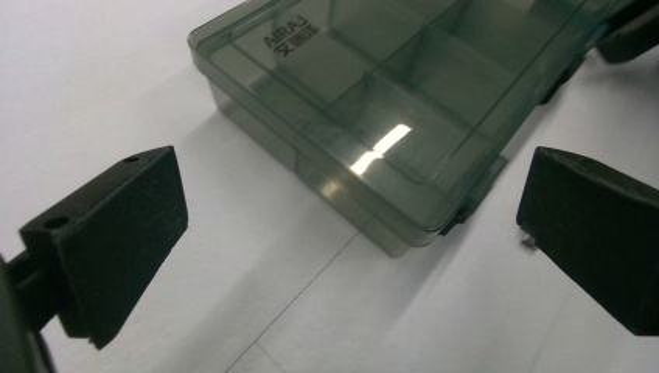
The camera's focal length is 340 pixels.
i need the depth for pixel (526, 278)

It's roughly 16.0 centimeters from the lens.

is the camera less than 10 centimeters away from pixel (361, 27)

No.

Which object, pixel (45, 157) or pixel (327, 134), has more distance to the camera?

It's pixel (45, 157).

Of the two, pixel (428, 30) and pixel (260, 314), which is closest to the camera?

It looks like pixel (260, 314) is nearer.

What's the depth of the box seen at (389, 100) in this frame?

Roughly 14.8 centimeters.

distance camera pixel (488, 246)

Roughly 16.5 centimeters.

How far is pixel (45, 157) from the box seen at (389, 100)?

The distance is about 16.8 centimeters.

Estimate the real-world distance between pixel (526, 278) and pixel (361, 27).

16.5 centimeters or so.

